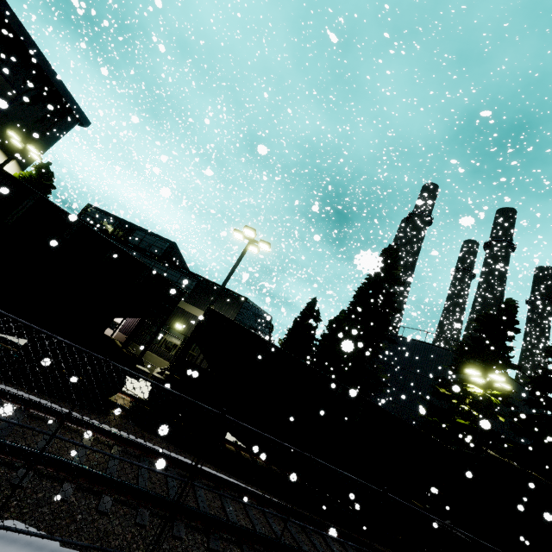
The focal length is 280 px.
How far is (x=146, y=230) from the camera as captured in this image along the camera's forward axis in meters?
26.4

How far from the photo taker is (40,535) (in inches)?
133

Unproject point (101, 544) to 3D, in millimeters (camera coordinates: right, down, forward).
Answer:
(-2322, 3572, 3670)

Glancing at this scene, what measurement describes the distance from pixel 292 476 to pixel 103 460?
13.0 feet

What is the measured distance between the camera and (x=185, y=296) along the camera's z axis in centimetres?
2027

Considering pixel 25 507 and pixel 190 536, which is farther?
pixel 190 536

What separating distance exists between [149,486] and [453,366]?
67.5 ft

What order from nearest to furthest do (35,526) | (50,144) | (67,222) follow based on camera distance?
(35,526) → (67,222) → (50,144)

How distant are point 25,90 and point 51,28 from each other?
8.61 metres

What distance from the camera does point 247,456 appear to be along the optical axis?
1225 centimetres

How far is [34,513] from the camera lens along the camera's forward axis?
3742 millimetres

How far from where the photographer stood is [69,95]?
74.9 ft

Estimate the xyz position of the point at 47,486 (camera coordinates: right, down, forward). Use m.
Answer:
(-3.50, 3.21, 4.21)

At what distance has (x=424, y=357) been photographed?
25.3m

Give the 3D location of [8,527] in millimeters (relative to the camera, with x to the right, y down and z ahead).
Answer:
(-3155, 2962, 3252)

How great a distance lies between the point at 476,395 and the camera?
23.1 metres

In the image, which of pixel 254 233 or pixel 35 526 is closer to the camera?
pixel 35 526

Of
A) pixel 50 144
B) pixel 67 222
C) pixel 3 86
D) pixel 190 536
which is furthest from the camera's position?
pixel 50 144

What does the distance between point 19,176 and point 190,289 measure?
568 inches

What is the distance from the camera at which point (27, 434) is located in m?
5.26

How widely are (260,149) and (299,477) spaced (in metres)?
14.7

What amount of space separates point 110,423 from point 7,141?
2358 cm
